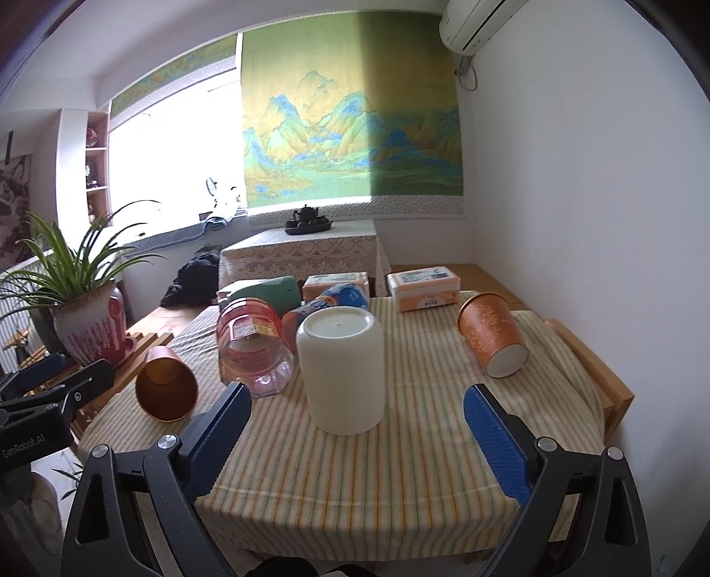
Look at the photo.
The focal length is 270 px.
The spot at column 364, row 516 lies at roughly 15.0 cm from the camera.
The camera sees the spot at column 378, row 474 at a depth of 18.4 cm.
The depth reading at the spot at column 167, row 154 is 181.0 cm.
